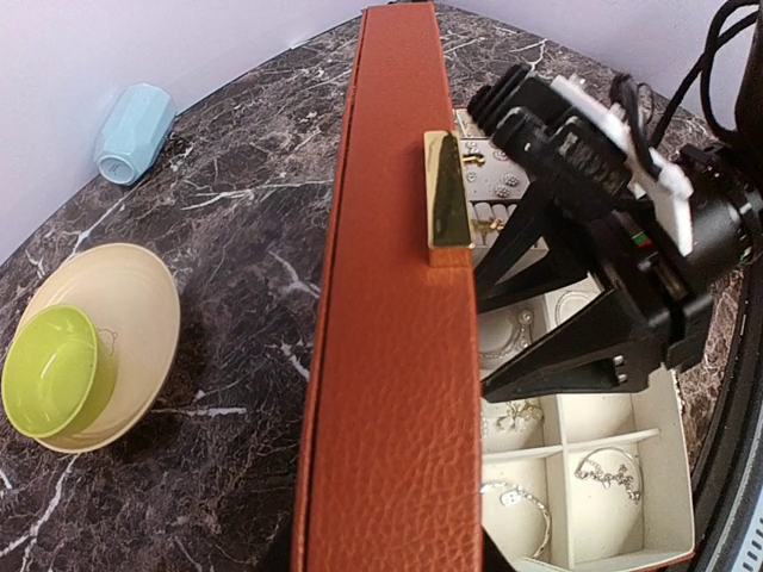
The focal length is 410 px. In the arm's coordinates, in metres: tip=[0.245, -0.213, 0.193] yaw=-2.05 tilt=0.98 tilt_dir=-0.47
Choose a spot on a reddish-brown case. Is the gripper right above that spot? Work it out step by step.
Reddish-brown case: pixel (388, 499)
Where the gripper would land: (381, 504)
Offset right in the picture: about 0.002 m
Offset up in the picture: about -0.001 m
Picture right, in the arm's axes = (cos(yaw), sin(yaw)) = (cos(-2.05), sin(-2.05)) = (-0.461, -0.887)
Picture up, in the arm's axes = (-sin(yaw), cos(yaw)) = (0.887, -0.461)
Move = offset right * picture right + offset up * picture up = 0.002 * (-0.461, -0.887) + (-0.001) * (0.887, -0.461) = (-0.002, -0.001) m
Target = tip + move = (0.245, -0.213) + (-0.002, -0.001) = (0.243, -0.214) m
Distance to move = sqrt((-0.002)^2 + (-0.001)^2) = 0.002 m
Lined up (within 0.02 m)? 0.002 < 0.02, so yes
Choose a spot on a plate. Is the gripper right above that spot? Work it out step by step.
Plate: pixel (121, 285)
Where the gripper would land: (381, 504)
Offset right in the picture: about -0.244 m
Offset up in the picture: about 0.177 m
Picture right, in the arm's axes = (cos(yaw), sin(yaw)) = (cos(-2.05), sin(-2.05)) = (-0.461, -0.887)
Picture up, in the arm's axes = (-sin(yaw), cos(yaw)) = (0.887, -0.461)
Move = offset right * picture right + offset up * picture up = -0.244 * (-0.461, -0.887) + 0.177 * (0.887, -0.461) = (0.269, 0.135) m
Target = tip + move = (0.245, -0.213) + (0.269, 0.135) = (0.514, -0.078) m
Distance to move = sqrt(0.269^2 + 0.135^2) = 0.301 m
Lined up (within 0.02 m)? 0.301 >= 0.02, so no
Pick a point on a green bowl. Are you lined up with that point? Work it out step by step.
Green bowl: pixel (60, 372)
Where the gripper would land: (381, 504)
Offset right in the picture: about -0.282 m
Offset up in the picture: about 0.085 m
Picture right, in the arm's axes = (cos(yaw), sin(yaw)) = (cos(-2.05), sin(-2.05)) = (-0.461, -0.887)
Picture up, in the arm's axes = (-sin(yaw), cos(yaw)) = (0.887, -0.461)
Move = offset right * picture right + offset up * picture up = -0.282 * (-0.461, -0.887) + 0.085 * (0.887, -0.461) = (0.205, 0.211) m
Target = tip + move = (0.245, -0.213) + (0.205, 0.211) = (0.450, -0.002) m
Distance to move = sqrt(0.205^2 + 0.211^2) = 0.294 m
Lined up (within 0.02 m)? 0.294 >= 0.02, so no
